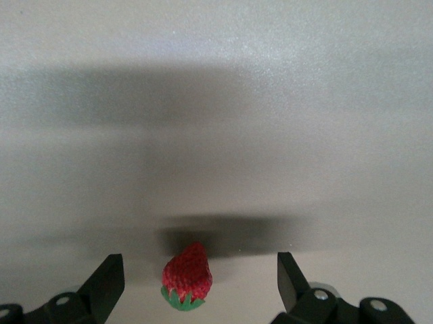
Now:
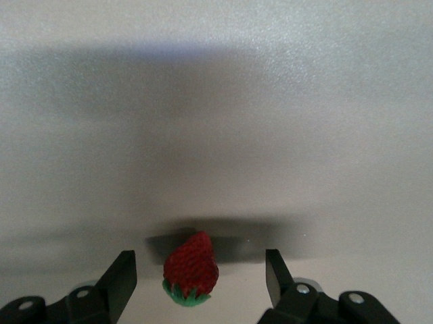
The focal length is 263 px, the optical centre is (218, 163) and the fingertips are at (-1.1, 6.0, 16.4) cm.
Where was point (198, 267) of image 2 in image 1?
[193, 274]
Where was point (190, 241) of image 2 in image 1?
[186, 250]
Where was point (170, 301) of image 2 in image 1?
[168, 304]
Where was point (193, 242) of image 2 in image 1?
[189, 252]
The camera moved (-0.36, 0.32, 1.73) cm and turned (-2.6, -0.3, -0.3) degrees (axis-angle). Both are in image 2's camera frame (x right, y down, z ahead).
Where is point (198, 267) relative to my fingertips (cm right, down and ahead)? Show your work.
Match in image 1: (193, 274)
Lens distortion: small
With the camera's turn undone = (193, 274) rotated by (2.6, 0.3, 0.3) degrees = (194, 260)
Disparity in y = 260 - 267 = -7 px, too small to triangulate
Depth by eye ≈ 13.7 cm
Right of the camera = (x - centre x) · depth / focal length = (198 - 218) · 13.7 / 263 = -1.0 cm
Down from the camera = (y - centre y) · depth / focal length = (267 - 163) · 13.7 / 263 = 5.4 cm
From the fingertips = (right, down, depth) - fingertips = (-1.0, 5.4, 13.7) - (-1.1, 6.0, 16.4) = (0.1, -0.6, -2.7) cm
Between the fingers? maybe
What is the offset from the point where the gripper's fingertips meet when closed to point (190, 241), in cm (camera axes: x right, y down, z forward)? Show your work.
Match in image 1: (186, 250)
Lens distortion: small
With the camera's turn undone = (186, 250) rotated by (2.6, 0.3, 0.3) degrees = (187, 237)
Disparity in y = 237 - 241 = -4 px, too small to triangulate
Depth by eye ≈ 14.9 cm
Right of the camera = (x - centre x) · depth / focal length = (190 - 218) · 14.9 / 263 = -1.6 cm
Down from the camera = (y - centre y) · depth / focal length = (241 - 163) · 14.9 / 263 = 4.4 cm
From the fingertips = (right, down, depth) - fingertips = (-1.6, 4.4, 14.9) - (-1.1, 6.0, 16.4) = (-0.5, -1.6, -1.5) cm
Between the fingers? maybe
